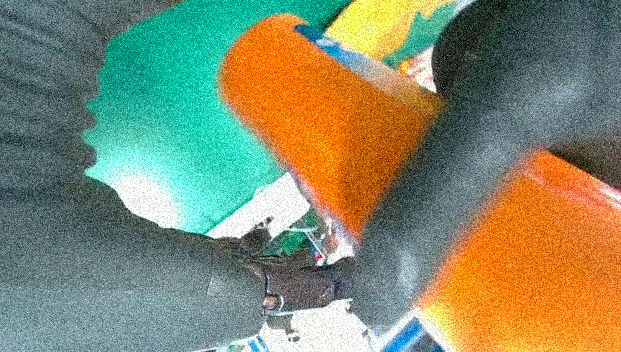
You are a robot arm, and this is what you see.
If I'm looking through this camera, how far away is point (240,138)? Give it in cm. 58.5
